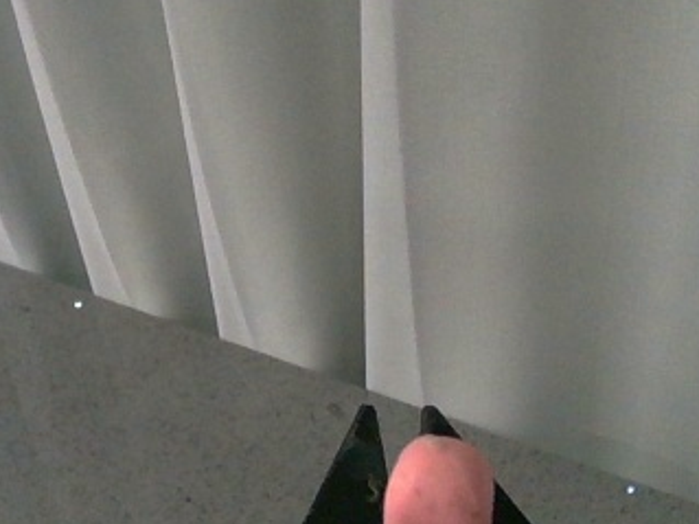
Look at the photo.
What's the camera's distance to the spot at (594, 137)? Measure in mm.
434 millimetres.
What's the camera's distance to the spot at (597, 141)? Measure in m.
0.435 metres.
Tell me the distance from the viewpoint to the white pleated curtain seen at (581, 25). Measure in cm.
39.8 centimetres.
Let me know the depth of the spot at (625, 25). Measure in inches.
15.9 inches.
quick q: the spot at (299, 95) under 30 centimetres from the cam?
No.
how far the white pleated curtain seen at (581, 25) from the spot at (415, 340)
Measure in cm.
20.1 centimetres.
